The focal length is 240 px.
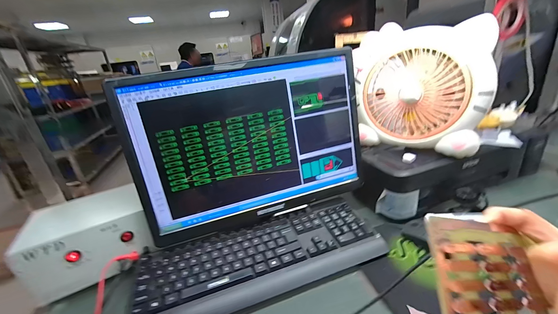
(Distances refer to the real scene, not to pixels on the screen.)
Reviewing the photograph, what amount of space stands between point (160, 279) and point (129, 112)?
0.921 ft

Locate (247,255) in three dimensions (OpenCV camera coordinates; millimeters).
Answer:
(-57, 177, 432)

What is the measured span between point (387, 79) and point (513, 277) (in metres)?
0.54

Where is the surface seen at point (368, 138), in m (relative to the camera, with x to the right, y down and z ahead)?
(0.218, -0.046, 0.588)

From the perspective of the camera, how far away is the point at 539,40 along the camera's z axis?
131.6 cm

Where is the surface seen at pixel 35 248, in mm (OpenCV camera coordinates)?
(-396, 149, 391)

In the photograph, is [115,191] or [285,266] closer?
[285,266]

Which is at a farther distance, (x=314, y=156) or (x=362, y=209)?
(x=362, y=209)

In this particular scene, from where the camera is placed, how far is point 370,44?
1.753ft

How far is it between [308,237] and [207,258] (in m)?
0.19

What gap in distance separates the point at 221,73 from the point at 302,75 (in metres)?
0.15

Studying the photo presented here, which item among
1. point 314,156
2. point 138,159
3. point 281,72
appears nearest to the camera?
point 138,159

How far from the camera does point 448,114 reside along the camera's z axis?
18.59 inches

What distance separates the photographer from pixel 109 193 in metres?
0.66

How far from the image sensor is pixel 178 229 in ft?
1.47

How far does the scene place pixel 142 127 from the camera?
0.40m

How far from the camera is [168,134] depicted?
0.41 metres

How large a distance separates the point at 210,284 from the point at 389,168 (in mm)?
399

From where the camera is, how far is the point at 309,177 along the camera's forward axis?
1.665ft

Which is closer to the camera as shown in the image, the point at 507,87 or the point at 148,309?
the point at 148,309

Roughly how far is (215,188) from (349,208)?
48.2 cm

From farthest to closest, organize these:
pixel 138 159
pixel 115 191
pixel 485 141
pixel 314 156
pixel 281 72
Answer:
pixel 115 191, pixel 485 141, pixel 314 156, pixel 281 72, pixel 138 159

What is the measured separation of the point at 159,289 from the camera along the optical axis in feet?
1.27
